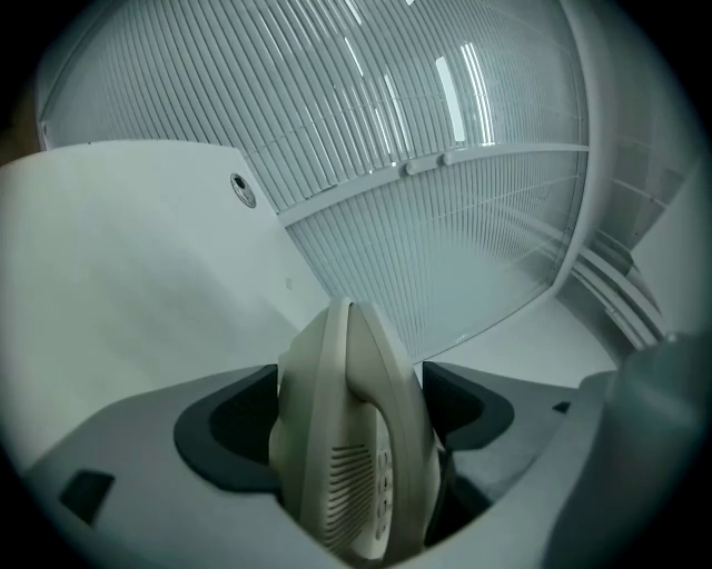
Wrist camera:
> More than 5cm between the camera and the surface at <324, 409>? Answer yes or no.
Yes
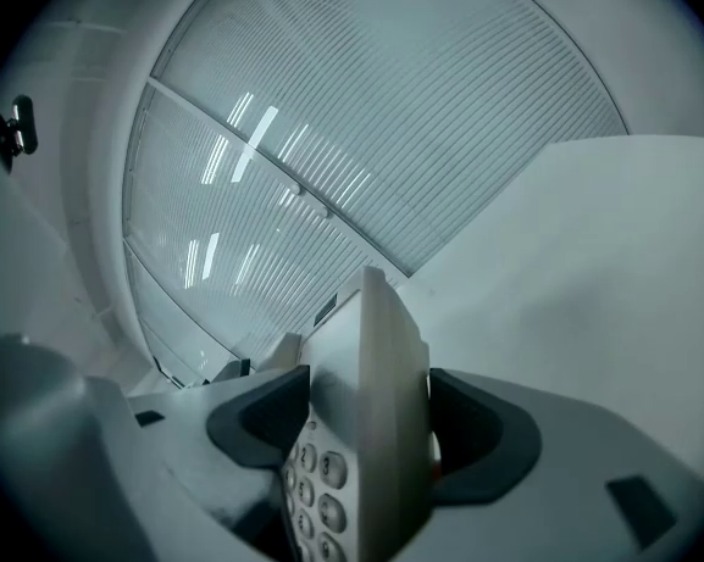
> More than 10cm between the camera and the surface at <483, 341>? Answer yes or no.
Yes
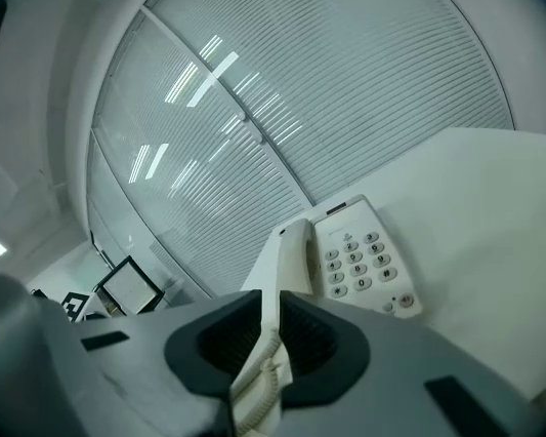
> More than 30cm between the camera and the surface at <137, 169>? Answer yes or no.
Yes
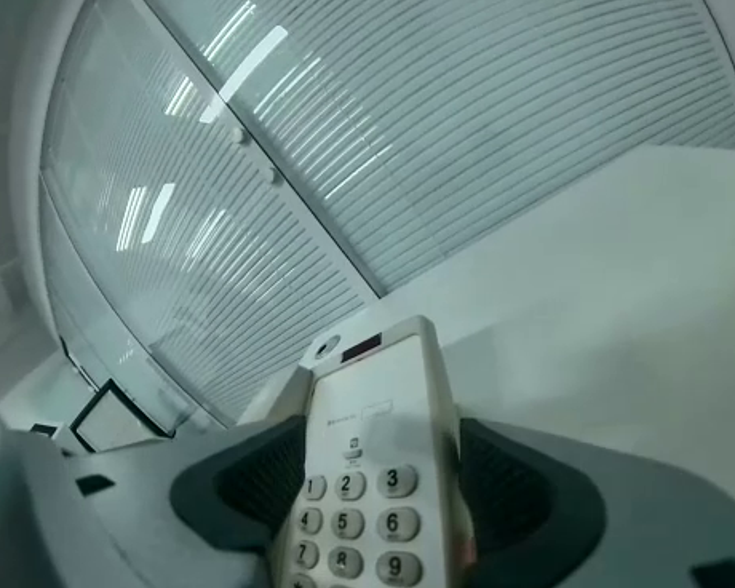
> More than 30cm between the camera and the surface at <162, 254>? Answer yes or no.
Yes
